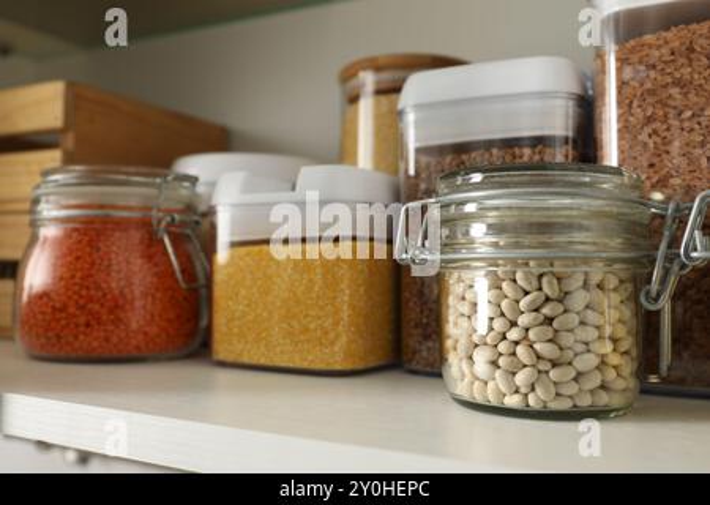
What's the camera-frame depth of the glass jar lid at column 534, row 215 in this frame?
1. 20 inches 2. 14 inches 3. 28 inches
1. 20 inches
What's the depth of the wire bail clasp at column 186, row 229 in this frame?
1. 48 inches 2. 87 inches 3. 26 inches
3. 26 inches
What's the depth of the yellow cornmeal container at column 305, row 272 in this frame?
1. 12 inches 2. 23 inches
2. 23 inches
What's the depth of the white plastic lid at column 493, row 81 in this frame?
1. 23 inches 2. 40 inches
1. 23 inches
